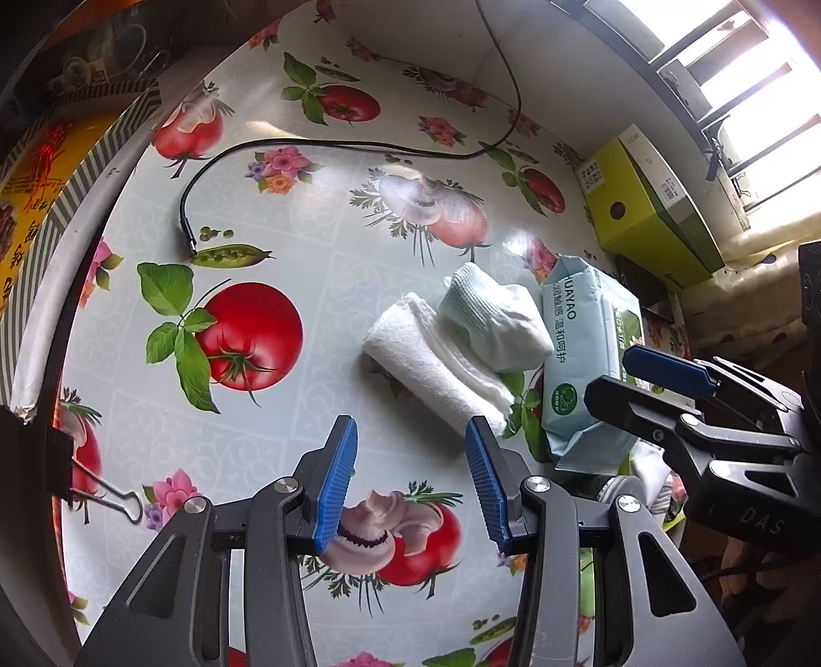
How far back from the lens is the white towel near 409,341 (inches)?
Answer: Approx. 7 in.
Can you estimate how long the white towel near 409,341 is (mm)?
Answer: Approx. 104 mm.
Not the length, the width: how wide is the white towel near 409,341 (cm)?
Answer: Approx. 4 cm.
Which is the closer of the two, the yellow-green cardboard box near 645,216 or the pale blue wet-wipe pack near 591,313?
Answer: The pale blue wet-wipe pack.
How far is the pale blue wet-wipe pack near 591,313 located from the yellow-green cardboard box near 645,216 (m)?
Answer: Approx. 0.20 m.
